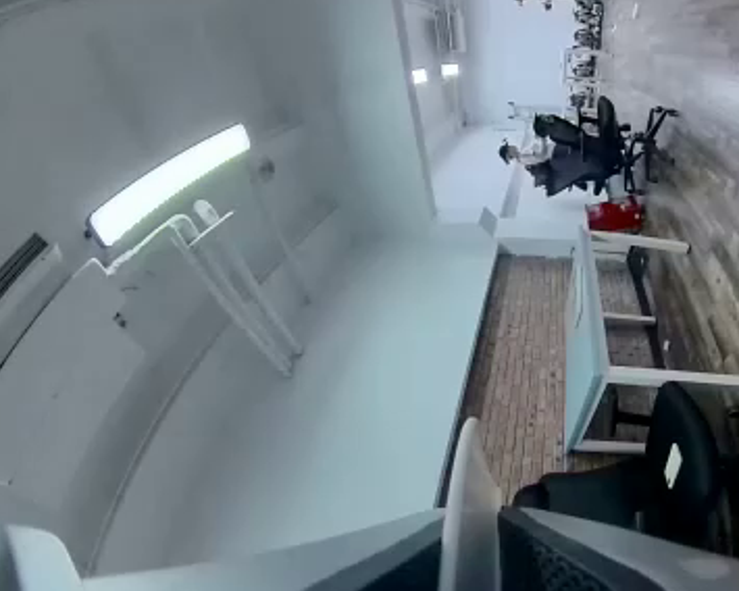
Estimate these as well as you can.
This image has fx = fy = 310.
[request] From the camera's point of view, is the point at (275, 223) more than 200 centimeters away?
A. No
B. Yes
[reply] B.
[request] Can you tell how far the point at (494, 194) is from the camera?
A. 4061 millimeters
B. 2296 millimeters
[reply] A.
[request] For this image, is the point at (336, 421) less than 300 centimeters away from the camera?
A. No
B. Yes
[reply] B.
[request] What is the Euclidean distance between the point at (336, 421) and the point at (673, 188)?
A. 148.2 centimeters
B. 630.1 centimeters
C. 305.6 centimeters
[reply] C.
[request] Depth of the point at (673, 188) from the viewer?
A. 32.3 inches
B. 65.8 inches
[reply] B.
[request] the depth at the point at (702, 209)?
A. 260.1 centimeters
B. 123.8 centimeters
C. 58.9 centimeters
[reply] B.
